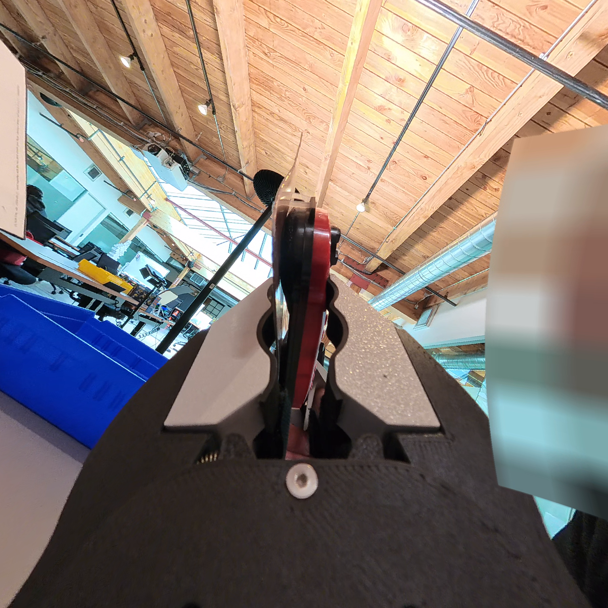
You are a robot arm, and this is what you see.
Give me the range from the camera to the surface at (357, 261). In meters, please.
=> 4.55 meters
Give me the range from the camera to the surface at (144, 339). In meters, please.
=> 3.84 meters
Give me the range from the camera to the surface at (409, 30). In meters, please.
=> 1.86 meters
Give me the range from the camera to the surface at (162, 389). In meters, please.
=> 0.07 meters
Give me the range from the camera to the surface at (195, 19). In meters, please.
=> 2.65 meters
